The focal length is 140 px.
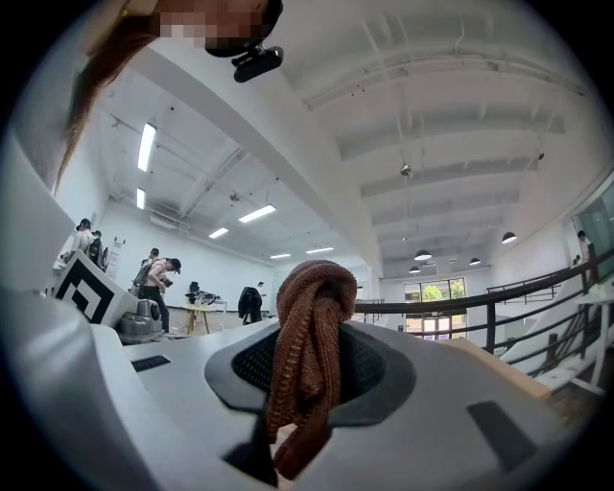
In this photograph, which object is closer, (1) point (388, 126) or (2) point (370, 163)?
(1) point (388, 126)

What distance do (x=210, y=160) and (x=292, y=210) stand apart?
2.630 metres

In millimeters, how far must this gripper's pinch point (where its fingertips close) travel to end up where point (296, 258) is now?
7062

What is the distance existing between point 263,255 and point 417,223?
687.5cm

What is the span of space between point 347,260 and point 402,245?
2.505m

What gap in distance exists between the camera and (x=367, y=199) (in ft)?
12.092

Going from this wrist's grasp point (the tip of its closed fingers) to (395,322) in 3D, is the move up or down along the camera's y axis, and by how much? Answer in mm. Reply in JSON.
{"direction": "down", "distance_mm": 3582}

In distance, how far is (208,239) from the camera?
18.779 feet

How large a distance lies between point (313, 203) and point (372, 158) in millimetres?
1881

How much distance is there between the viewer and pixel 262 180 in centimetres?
328.1

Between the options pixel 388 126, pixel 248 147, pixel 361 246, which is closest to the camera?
pixel 248 147

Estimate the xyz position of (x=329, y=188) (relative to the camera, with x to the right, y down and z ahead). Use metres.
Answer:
(0.261, -0.852, 1.970)

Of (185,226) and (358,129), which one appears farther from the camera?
(185,226)

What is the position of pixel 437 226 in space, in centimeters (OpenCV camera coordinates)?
(429.6, -73.7, 399.9)

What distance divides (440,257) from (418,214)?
3047 mm

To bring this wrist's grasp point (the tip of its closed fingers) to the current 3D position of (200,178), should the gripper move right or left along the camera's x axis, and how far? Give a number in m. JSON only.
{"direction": "left", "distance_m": 2.808}

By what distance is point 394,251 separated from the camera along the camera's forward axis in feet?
19.724

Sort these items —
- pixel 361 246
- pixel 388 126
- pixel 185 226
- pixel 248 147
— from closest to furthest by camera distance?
pixel 248 147 → pixel 388 126 → pixel 361 246 → pixel 185 226

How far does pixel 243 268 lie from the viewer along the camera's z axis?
278.60 inches

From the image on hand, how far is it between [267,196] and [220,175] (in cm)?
133.6

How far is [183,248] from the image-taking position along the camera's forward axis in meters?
4.952

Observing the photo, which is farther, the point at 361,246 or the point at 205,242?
the point at 205,242

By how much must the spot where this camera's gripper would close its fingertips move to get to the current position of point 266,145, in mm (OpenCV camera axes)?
(-362, -902, 916)

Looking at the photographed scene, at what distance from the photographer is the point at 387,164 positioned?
260.0 cm

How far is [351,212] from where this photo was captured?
2.835m

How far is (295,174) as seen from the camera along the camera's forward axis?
1.331 metres

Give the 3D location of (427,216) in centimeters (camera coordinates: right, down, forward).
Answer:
(345.2, -96.0, 361.0)
